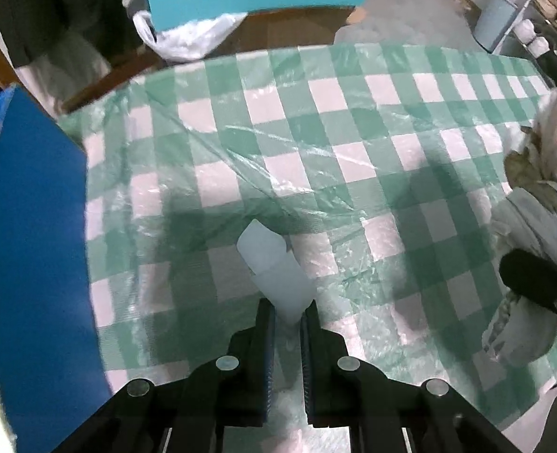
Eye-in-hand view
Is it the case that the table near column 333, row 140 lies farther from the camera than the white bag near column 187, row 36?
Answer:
No
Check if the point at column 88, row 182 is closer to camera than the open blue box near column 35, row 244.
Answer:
No
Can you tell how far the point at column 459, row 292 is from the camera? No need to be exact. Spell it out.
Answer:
Twenty-one centimetres
